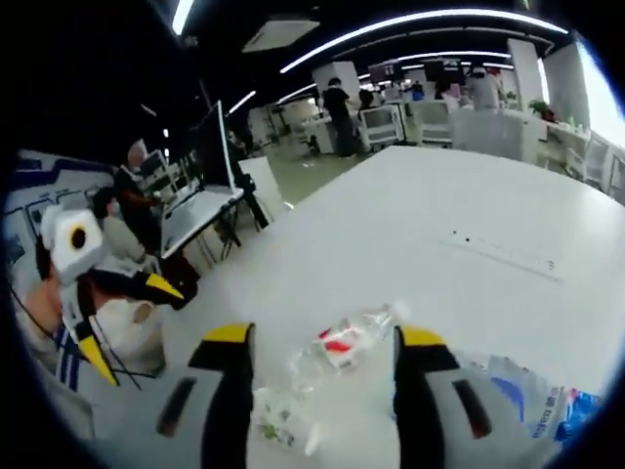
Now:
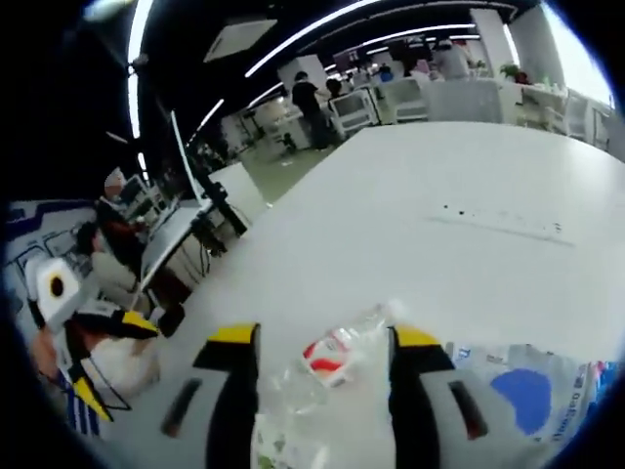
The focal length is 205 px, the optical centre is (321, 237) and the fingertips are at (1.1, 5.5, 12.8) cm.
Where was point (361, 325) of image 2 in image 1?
[371, 319]
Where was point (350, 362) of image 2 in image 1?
[358, 347]
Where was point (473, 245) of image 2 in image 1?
[473, 269]
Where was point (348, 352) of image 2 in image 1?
[357, 338]
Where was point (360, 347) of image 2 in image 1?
[369, 336]
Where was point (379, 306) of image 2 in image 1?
[386, 305]
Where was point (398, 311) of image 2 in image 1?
[403, 313]
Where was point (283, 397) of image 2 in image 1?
[291, 373]
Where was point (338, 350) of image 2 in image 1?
[349, 335]
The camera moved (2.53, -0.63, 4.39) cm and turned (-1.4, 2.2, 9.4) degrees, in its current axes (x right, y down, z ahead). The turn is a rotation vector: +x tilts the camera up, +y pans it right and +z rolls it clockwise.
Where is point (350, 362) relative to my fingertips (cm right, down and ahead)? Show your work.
Match in image 1: (358, 347)
Lens distortion: too large to triangulate
Depth ≈ 16.2 cm
Right of the camera ≈ 2.6 cm
Down from the camera ≈ 11.6 cm
Offset = (right, down, depth) - fingertips = (2.6, 11.6, 16.2) - (1.1, 5.5, 12.8) = (1.5, 6.1, 3.4) cm
Would closing now pinch that exact spot? no
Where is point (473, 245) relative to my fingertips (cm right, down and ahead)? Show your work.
Match in image 1: (473, 269)
Lens distortion: too large to triangulate
Depth ≈ 23.9 cm
Right of the camera ≈ 22.1 cm
Down from the camera ≈ 1.2 cm
Offset = (right, down, depth) - fingertips = (22.1, 1.2, 23.9) - (1.1, 5.5, 12.8) = (21.0, -4.3, 11.1) cm
Would closing now pinch that exact spot? no
